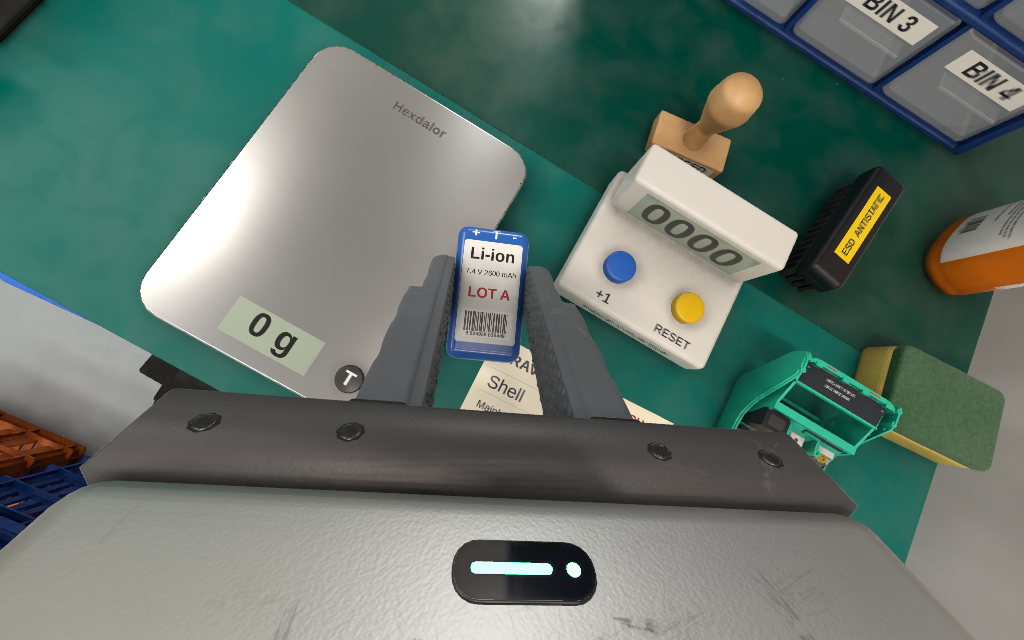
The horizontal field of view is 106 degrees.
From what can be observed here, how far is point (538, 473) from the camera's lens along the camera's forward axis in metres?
0.067

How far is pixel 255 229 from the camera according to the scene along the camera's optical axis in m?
0.250

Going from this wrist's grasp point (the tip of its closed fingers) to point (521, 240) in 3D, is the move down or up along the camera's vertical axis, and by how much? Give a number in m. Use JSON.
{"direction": "up", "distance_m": 0.022}

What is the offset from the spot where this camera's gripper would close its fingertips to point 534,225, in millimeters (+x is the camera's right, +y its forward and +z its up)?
(29, 88, 52)

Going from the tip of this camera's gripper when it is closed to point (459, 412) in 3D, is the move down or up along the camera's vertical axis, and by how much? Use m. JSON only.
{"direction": "down", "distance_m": 0.039}

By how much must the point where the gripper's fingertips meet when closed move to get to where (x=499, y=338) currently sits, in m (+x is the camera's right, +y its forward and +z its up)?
(0.006, -0.010, -0.030)

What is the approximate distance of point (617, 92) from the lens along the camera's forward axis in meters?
0.319

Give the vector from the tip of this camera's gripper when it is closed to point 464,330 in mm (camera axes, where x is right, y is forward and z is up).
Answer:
(-12, -12, -25)

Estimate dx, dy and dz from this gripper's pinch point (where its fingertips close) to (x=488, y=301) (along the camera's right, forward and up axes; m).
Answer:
(0.000, -0.008, -0.011)

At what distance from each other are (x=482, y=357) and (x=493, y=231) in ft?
0.218

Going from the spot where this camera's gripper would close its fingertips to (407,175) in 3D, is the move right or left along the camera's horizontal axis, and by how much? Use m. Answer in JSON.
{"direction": "left", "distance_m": 0.060}

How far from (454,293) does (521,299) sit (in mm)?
35

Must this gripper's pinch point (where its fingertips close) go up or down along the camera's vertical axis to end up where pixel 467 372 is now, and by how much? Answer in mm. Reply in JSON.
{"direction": "down", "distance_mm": 57}

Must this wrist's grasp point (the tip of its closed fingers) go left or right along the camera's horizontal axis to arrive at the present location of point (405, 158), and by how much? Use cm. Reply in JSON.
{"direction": "left", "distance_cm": 6.2}

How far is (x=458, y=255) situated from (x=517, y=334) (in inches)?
2.01

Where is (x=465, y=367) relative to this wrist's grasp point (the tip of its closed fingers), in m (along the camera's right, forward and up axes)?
(-0.021, 0.068, -0.054)

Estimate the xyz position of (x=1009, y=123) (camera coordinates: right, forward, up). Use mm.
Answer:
(410, 320, 162)

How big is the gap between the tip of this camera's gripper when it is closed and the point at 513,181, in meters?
0.107

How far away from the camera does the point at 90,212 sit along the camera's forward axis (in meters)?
0.254

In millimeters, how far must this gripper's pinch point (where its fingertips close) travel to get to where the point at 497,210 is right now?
88
